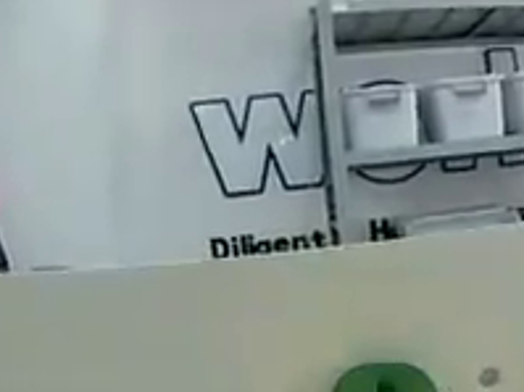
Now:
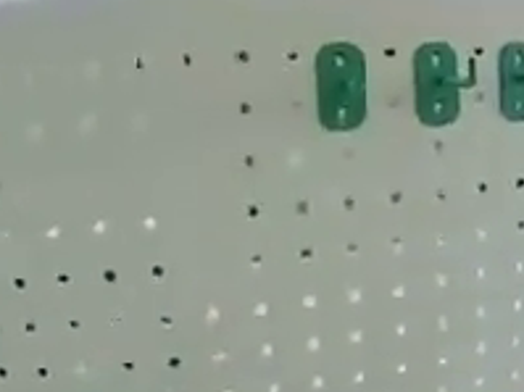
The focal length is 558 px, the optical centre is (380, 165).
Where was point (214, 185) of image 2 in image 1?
out of view
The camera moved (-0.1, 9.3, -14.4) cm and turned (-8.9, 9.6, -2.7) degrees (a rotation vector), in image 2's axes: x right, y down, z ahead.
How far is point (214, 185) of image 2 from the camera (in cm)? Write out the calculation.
Match in image 1: out of view, so can't triangulate
Depth by eye ~ 26.7 cm
